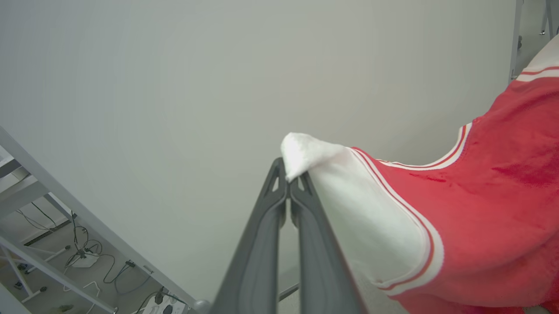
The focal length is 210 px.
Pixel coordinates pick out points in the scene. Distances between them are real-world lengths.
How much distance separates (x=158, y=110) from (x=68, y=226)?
257.9 cm

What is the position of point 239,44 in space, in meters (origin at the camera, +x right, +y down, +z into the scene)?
(-0.072, -0.197, 0.391)

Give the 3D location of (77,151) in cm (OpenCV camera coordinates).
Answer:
(-37.4, 0.2, 38.3)

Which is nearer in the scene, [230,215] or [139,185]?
[139,185]

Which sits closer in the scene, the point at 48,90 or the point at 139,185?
the point at 48,90

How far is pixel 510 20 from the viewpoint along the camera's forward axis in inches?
20.66

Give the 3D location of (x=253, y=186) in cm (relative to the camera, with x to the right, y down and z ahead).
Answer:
(-6.0, 8.4, 50.3)

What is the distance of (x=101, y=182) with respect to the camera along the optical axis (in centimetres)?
41.5

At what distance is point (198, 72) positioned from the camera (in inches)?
15.32

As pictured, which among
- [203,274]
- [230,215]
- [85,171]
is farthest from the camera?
[203,274]

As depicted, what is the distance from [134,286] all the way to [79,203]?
3.125ft

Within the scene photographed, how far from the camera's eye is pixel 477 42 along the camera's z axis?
20.47 inches

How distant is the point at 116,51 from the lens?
0.346m

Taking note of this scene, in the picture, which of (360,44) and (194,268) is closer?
(360,44)

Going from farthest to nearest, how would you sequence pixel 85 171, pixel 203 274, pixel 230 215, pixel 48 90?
pixel 203 274, pixel 230 215, pixel 85 171, pixel 48 90

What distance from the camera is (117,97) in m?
0.370

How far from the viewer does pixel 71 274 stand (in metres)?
1.336

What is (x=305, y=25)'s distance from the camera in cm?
40.8

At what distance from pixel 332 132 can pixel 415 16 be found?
312 mm

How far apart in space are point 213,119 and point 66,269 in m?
1.899

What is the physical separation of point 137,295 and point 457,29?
5.247 ft

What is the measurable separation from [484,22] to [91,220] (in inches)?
40.59

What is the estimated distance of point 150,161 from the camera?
42.4cm
